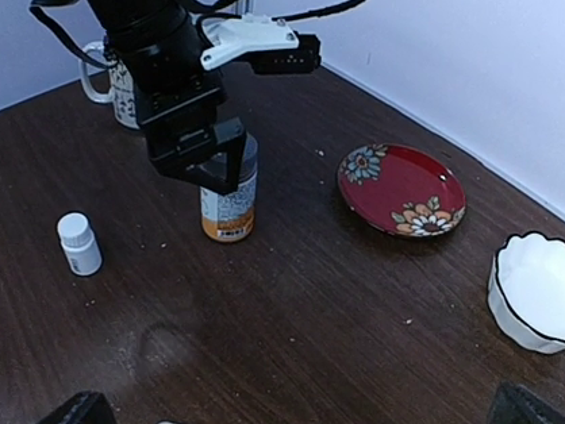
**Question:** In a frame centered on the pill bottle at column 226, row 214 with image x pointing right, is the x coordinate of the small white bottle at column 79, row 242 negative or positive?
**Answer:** Negative.

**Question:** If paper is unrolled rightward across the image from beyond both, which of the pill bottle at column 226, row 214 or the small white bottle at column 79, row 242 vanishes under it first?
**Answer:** The small white bottle.

